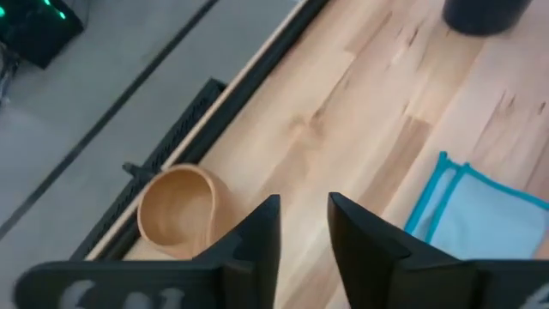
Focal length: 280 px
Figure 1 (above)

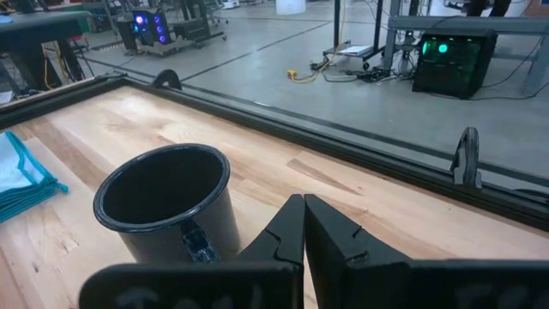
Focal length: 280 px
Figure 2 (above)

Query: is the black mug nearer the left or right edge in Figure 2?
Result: Left
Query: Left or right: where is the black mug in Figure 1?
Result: Right
